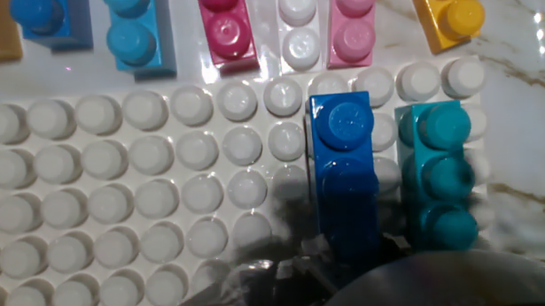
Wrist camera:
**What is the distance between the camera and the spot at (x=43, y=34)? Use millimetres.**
269 mm from the camera.

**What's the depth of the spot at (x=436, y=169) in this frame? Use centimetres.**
The camera is 24.4 cm from the spot at (x=436, y=169).

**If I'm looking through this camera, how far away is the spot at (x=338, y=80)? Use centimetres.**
Looks like 27.3 cm.

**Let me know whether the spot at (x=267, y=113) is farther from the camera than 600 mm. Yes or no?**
No

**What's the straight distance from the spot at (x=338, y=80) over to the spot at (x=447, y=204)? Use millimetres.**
Just about 108 mm.

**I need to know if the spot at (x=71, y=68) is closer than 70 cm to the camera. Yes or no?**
Yes

